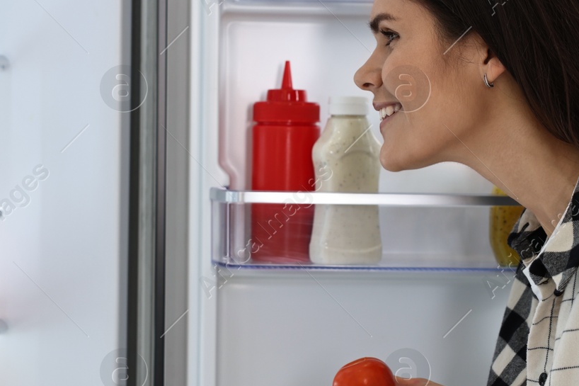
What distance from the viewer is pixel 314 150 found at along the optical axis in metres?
1.27

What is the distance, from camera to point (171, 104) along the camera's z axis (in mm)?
1362

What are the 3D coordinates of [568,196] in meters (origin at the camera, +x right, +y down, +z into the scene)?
(0.31, 0.00, 1.06)

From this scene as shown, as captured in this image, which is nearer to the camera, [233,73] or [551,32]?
[551,32]

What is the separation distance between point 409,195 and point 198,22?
1.17 feet

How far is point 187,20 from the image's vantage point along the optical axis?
4.52 feet

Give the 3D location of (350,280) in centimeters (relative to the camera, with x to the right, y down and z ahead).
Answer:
(8, 12, 132)

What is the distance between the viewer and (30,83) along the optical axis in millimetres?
1394

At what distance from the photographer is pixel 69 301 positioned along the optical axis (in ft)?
4.50

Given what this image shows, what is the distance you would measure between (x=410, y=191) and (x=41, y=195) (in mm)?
532

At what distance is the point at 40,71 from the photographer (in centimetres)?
138

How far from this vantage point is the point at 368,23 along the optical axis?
4.19 feet

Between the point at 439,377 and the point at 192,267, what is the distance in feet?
1.24

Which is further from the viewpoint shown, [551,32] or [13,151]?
[13,151]

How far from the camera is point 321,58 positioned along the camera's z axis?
133cm

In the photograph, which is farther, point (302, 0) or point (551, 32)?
point (302, 0)

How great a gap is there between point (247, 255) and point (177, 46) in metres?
0.32

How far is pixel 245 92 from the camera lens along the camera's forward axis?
1.31 m

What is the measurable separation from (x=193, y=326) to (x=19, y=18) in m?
0.52

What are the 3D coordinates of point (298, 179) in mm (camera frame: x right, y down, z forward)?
(12, -18, 1279)

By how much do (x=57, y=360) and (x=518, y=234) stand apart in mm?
675
